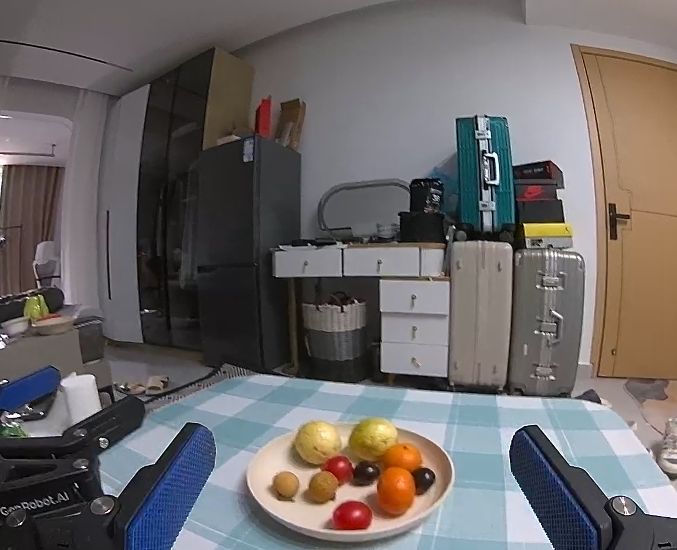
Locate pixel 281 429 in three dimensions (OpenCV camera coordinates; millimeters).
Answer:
(-79, 204, 447)

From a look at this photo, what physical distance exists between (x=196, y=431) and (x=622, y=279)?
2.392 metres

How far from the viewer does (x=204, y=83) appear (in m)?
2.399

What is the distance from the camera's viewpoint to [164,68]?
2664mm

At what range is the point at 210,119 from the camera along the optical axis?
2.400 meters

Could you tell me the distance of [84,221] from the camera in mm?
2902

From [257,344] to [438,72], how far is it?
84.99 inches

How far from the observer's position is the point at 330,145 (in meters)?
2.468

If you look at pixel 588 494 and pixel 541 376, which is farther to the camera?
pixel 541 376

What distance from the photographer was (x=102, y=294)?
9.895 feet

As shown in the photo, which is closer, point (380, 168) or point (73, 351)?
point (73, 351)

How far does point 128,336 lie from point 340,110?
8.597 feet

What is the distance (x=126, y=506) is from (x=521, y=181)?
199.1 centimetres

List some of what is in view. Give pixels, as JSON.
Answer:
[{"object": "cream plate", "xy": [288, 516]}]

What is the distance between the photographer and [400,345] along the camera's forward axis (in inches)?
70.70

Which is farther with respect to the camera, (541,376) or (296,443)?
(541,376)

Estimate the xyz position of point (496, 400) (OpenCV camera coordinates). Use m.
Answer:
(0.251, 0.195, 0.507)

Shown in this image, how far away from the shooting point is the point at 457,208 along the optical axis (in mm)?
1805
